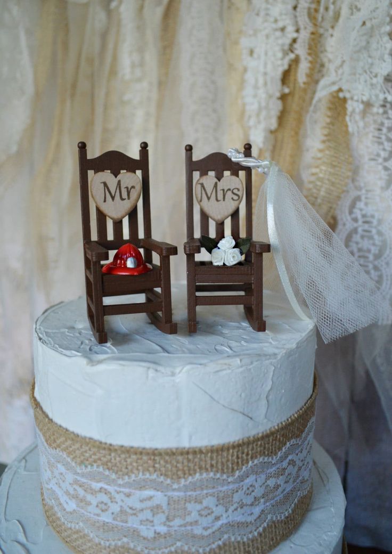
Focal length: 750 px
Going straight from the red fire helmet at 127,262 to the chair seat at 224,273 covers 5.5 cm.
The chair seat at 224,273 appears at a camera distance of 41.8 cm.
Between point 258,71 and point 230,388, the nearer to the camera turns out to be point 230,388.
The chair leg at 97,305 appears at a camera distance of 40.1 cm.
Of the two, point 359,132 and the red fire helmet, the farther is point 359,132.
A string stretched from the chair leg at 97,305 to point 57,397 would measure 5.2 cm.
